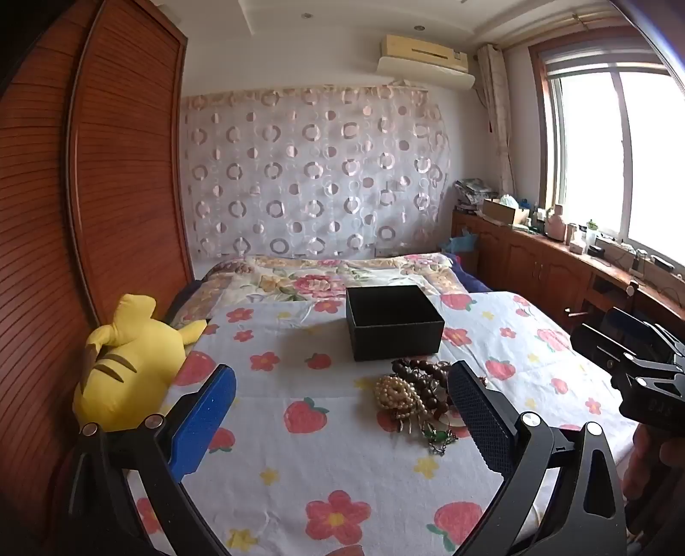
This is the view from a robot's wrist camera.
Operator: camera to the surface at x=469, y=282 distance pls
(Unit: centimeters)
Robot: About 126.8 cm
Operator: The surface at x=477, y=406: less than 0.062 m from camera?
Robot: Nope
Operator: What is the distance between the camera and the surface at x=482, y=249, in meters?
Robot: About 1.872 m
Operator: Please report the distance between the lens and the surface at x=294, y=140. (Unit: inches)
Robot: About 72.3 in
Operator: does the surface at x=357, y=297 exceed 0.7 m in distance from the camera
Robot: Nope
